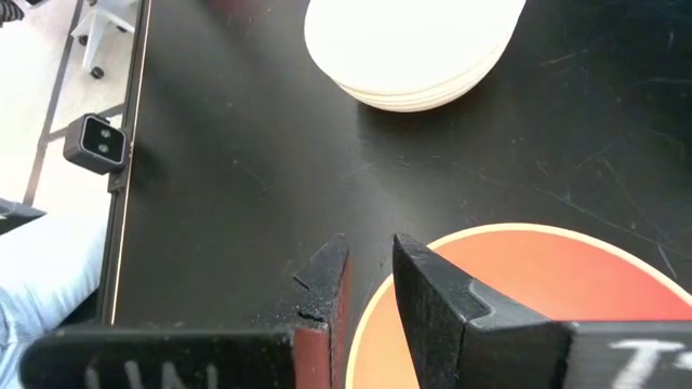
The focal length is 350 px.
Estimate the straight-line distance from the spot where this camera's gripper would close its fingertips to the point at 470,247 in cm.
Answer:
7.7

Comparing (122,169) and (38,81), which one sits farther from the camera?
(38,81)

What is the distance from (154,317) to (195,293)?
4.4 centimetres

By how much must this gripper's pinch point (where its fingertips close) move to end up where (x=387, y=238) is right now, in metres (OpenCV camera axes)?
(0.020, 0.013, 0.142)

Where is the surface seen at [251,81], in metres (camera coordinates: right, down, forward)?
(-0.095, -0.116, 0.360)

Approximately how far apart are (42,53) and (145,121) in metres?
2.910

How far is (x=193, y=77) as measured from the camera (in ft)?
1.300

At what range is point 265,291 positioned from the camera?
26.8 cm

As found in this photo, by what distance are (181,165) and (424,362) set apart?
1.085ft

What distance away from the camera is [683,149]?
209 mm

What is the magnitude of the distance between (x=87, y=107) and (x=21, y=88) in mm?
823

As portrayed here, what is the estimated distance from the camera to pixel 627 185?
0.212 meters

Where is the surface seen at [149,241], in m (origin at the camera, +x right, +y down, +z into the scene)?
(-0.182, 0.044, 0.327)

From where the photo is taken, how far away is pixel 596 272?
153 mm

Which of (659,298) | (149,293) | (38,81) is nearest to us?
(659,298)

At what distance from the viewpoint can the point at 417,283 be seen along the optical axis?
0.083 meters

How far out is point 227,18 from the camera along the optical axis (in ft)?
1.360

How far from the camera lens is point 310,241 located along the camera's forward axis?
0.887ft

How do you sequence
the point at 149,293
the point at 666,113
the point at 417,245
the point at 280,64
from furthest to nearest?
the point at 280,64
the point at 149,293
the point at 666,113
the point at 417,245

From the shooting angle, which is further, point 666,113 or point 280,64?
point 280,64

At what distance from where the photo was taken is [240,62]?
1.238 ft

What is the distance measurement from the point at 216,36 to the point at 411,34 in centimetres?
26.8

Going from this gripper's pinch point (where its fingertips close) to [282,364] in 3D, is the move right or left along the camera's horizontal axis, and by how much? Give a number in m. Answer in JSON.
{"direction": "left", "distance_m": 0.017}

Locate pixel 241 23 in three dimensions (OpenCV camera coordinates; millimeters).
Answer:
(-118, -197, 402)

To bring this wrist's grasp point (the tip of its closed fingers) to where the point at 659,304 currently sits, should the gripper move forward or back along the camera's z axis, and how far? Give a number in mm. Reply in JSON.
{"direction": "forward", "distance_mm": 31}

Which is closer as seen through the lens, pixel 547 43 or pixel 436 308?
pixel 436 308

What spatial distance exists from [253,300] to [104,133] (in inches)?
9.73
